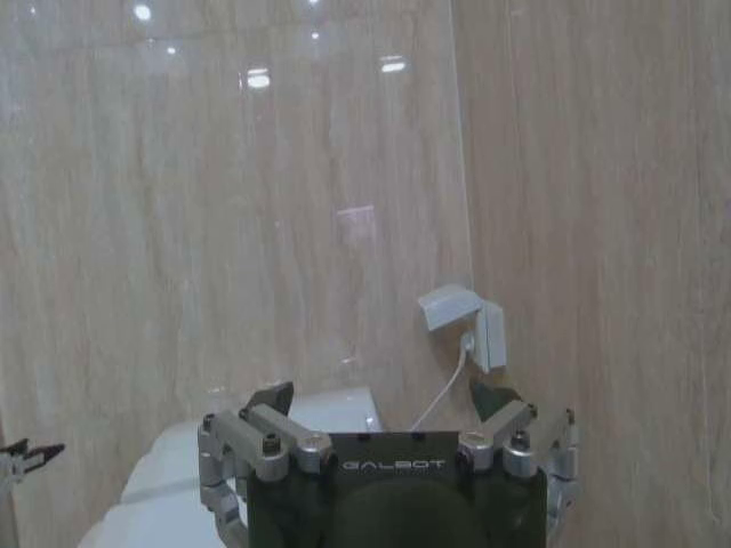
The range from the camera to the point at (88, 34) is 78.2cm.
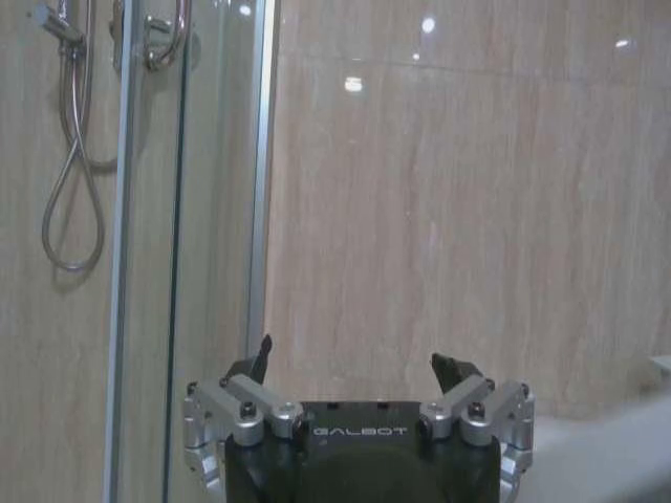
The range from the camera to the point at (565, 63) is 82.7cm.
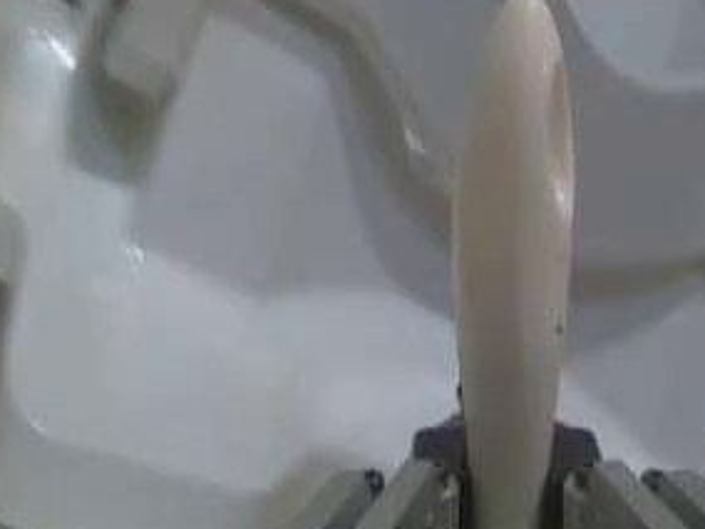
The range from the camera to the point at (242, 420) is 27.8cm.
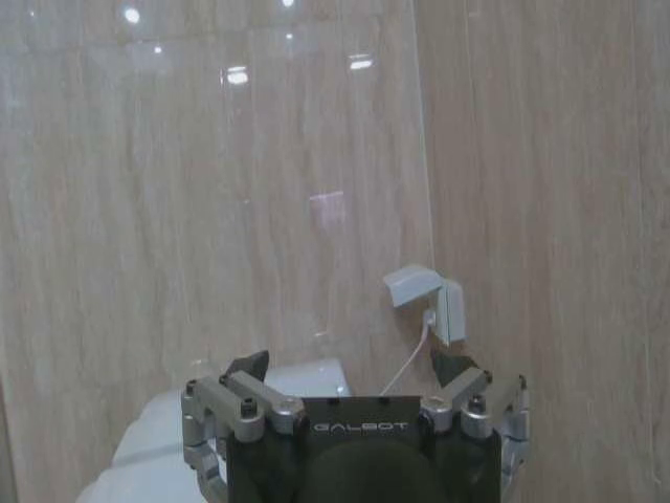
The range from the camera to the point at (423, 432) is 12.0cm.
